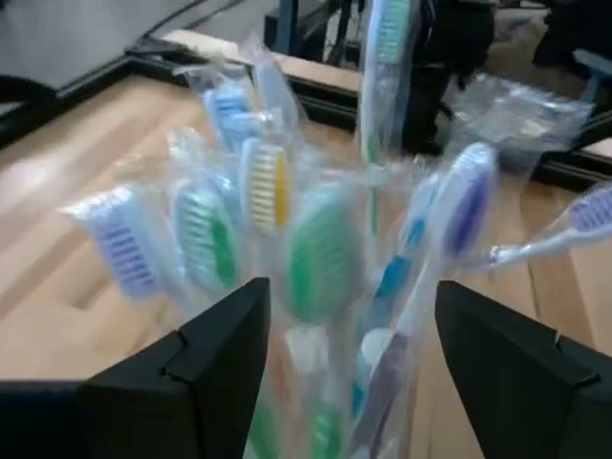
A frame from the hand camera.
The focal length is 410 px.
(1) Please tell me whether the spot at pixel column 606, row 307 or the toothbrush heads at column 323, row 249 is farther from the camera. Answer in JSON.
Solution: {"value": "spot at pixel column 606, row 307"}
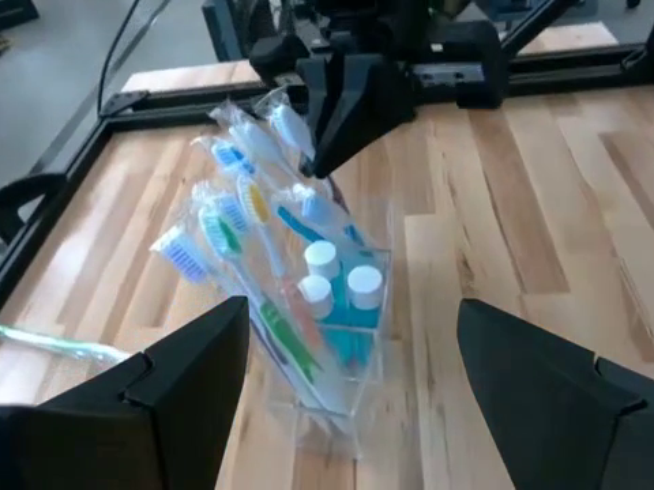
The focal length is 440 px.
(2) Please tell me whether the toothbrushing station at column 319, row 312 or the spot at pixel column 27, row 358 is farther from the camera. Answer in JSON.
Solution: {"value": "spot at pixel column 27, row 358"}
